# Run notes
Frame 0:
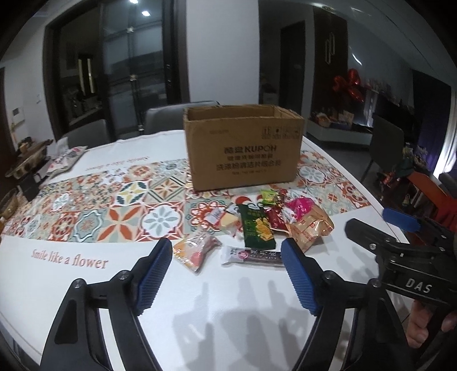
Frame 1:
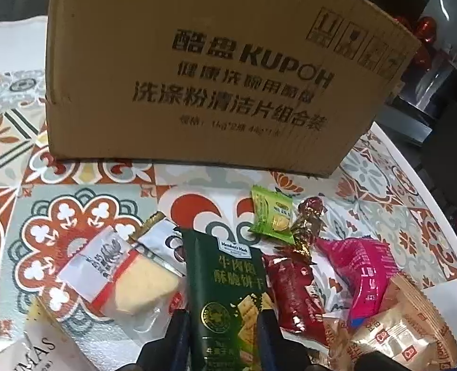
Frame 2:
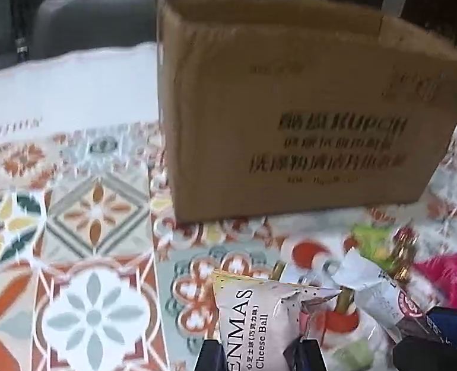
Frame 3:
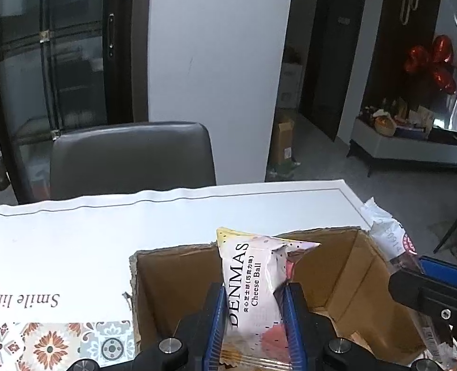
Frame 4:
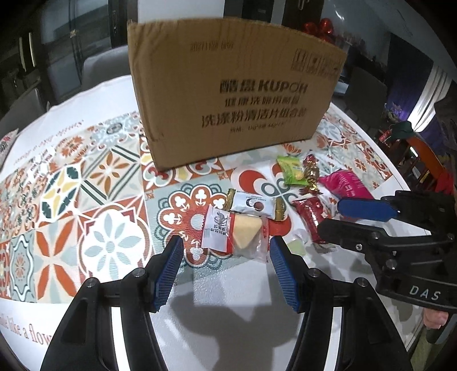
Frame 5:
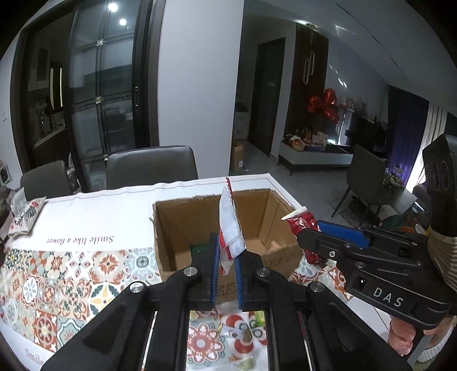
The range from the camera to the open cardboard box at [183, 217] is 13 inches.
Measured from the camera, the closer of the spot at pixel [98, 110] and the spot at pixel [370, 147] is the spot at pixel [98, 110].
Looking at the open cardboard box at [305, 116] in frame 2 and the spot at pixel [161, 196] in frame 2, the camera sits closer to the open cardboard box at [305, 116] in frame 2.
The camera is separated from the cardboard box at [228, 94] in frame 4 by 5 inches.
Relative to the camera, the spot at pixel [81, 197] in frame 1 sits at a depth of 6 inches.
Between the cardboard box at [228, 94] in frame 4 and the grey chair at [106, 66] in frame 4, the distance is 23 inches.
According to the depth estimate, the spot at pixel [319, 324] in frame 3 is 3 inches from the camera.
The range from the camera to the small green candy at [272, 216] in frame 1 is 7 inches.
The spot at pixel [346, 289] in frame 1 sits 7 inches from the camera.
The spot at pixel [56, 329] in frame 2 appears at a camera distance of 8 inches.
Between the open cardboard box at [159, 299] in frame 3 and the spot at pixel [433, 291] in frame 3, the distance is 10 inches.
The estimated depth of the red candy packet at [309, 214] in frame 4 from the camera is 6 inches.
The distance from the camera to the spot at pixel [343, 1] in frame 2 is 118 inches.
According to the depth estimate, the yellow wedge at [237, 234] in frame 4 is 6 inches from the camera.
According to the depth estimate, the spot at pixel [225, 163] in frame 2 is 10 inches from the camera.
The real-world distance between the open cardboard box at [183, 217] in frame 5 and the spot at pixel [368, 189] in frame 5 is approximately 59 inches.
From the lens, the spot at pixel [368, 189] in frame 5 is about 44 inches away.
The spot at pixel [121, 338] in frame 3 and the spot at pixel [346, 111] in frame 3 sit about 108 inches from each other.
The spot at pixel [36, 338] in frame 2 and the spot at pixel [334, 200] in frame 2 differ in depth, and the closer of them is the spot at pixel [36, 338] in frame 2.
